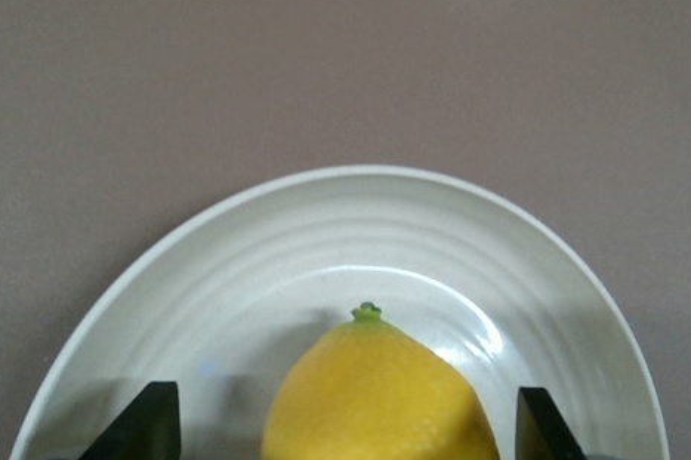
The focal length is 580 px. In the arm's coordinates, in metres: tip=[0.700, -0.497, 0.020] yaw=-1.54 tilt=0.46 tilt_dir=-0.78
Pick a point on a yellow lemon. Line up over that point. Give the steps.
Yellow lemon: pixel (381, 441)
Spot straight below the gripper: (348, 413)
Gap right in the image ≈ -0.005 m, after correcting for the viewing angle (in raw pixels, the point is right of the landing spot)
Gap up in the image ≈ 0.000 m
Image right, in the arm's axes = (cos(yaw), sin(yaw)) = (cos(-1.54), sin(-1.54)) = (0.031, -1.000)
Image up, in the arm's axes = (-sin(yaw), cos(yaw)) = (1.000, 0.031)
Move = gap right × image right + gap up × image up = -0.005 × (0.031, -1.000) + 0.000 × (1.000, 0.031) = (0.000, 0.005) m
Goal = tip + move = (0.700, -0.497) + (0.000, 0.005) = (0.700, -0.492) m
Length of the move = √(0.000² + 0.005²) = 0.005 m
Lined up before moving (within 0.02 m)? 0.005 < 0.02, so yes
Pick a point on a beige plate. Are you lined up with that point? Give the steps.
Beige plate: pixel (349, 178)
Spot straight below the gripper: (348, 413)
Gap right in the image ≈ -0.002 m
Gap up in the image ≈ 0.068 m
Image right, in the arm's axes = (cos(yaw), sin(yaw)) = (cos(-1.54), sin(-1.54)) = (0.031, -1.000)
Image up, in the arm's axes = (-sin(yaw), cos(yaw)) = (1.000, 0.031)
Move = gap right × image right + gap up × image up = -0.002 × (0.031, -1.000) + 0.068 × (1.000, 0.031) = (0.068, 0.004) m
Goal = tip + move = (0.700, -0.497) + (0.068, 0.004) = (0.768, -0.493) m
Length of the move = √(0.068² + 0.004²) = 0.068 m
Lined up (within 0.02 m)? 0.068 ≥ 0.02, so no
